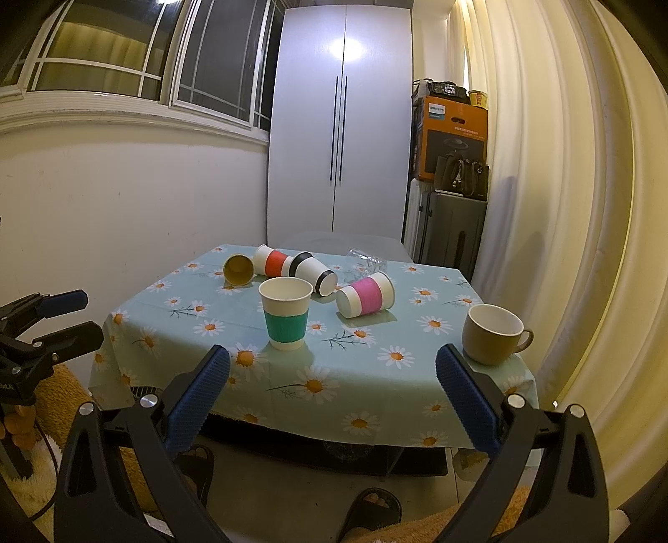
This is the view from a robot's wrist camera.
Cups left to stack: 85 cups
Taking depth into account, what's the distance between the black-banded cup @ x=315, y=272 and the brown mug @ x=493, y=334, in m?

0.353

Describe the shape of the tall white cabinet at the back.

It is a tall, upright rectangular box.

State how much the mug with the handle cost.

I can't tell from the photo what the mug cost.

distance from camera to the teal-sleeved paper cup @ x=286, y=313, in m?

0.330

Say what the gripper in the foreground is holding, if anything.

The gripper in the foreground isn't holding anything; its jaws are open and empty.

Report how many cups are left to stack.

There are 85 cups left to stack.

